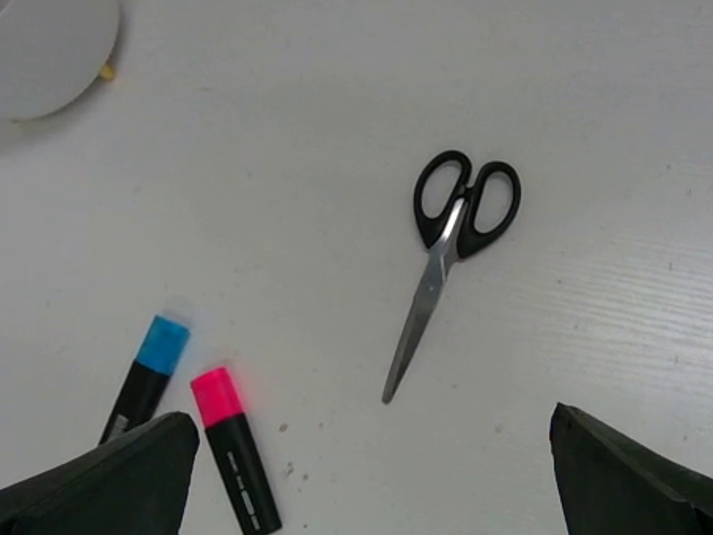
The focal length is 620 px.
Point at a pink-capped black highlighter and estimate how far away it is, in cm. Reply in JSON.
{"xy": [224, 417], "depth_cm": 37.3}
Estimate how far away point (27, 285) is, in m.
0.451
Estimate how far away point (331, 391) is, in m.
0.376
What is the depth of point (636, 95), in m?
0.367
